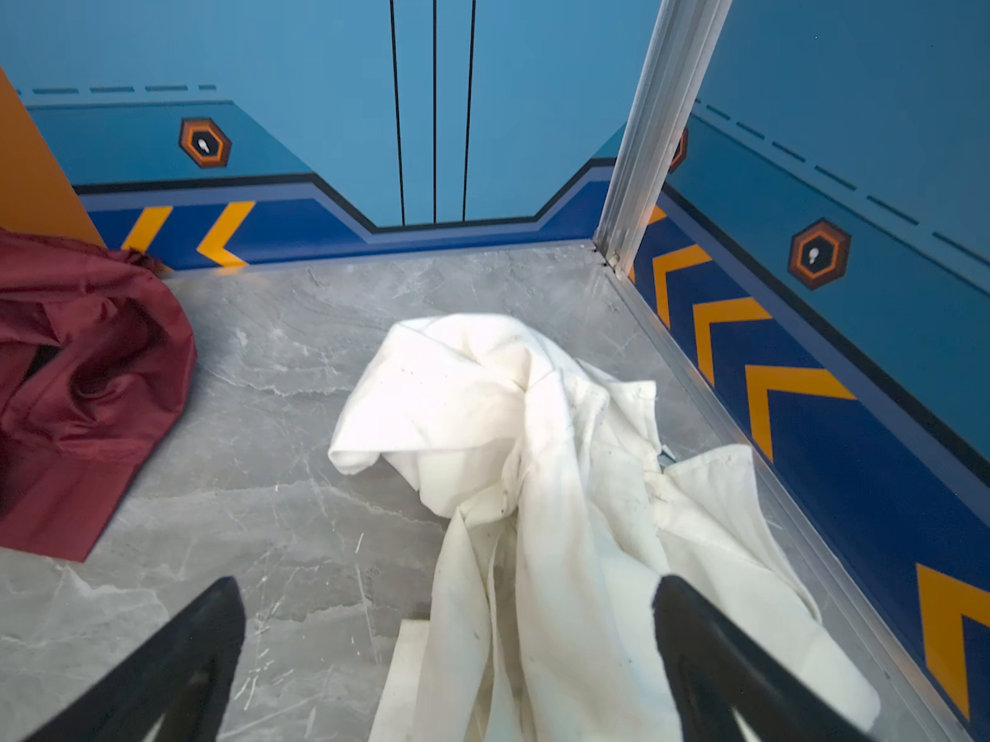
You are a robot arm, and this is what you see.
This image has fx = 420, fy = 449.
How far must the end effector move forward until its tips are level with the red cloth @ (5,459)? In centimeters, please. Estimated 16.1 cm.
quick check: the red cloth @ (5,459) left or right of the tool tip Left!
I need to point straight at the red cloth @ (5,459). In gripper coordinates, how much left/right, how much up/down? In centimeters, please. It's 29.2 cm to the left and 9.4 cm down in the gripper's frame.
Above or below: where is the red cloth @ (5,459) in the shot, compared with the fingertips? The red cloth @ (5,459) appears above the fingertips in the shot.
